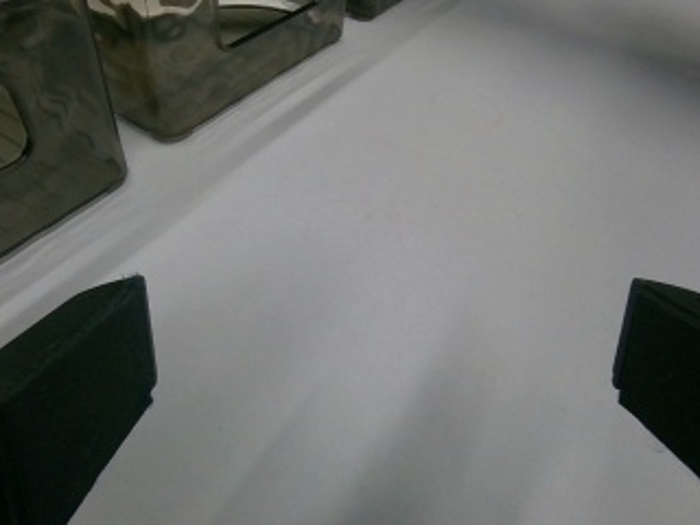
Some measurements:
The image puts the spot at pixel x=211, y=370 at a depth of 5.9 inches.
The offset in depth of the spot at pixel x=523, y=101 relative to the spot at pixel x=353, y=362 is 4.9 inches.
Of the spot at pixel x=329, y=77 and the spot at pixel x=333, y=467, the shallower in depth is the spot at pixel x=333, y=467.
